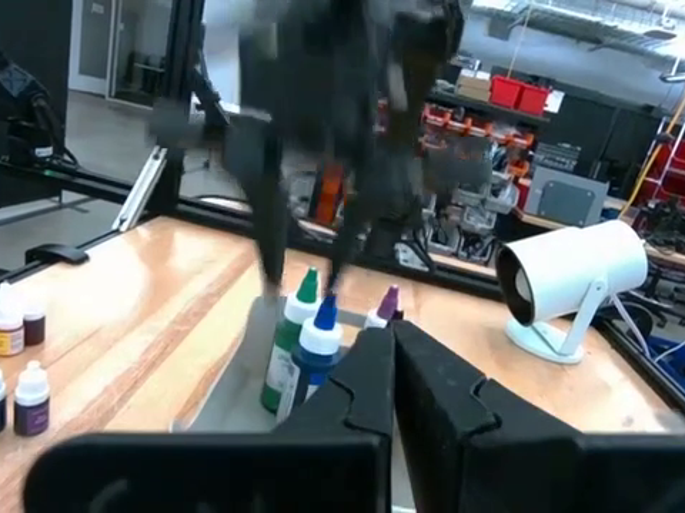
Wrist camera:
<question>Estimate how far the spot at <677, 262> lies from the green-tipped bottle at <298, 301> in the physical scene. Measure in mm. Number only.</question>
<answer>2485</answer>
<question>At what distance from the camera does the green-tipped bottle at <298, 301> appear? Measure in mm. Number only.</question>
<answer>338</answer>
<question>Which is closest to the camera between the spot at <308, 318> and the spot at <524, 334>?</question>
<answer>spot at <308, 318></answer>
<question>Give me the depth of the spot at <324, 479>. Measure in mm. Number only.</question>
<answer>36</answer>
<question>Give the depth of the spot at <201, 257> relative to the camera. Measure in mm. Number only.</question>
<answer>625</answer>
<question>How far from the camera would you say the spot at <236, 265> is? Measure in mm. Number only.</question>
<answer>626</answer>
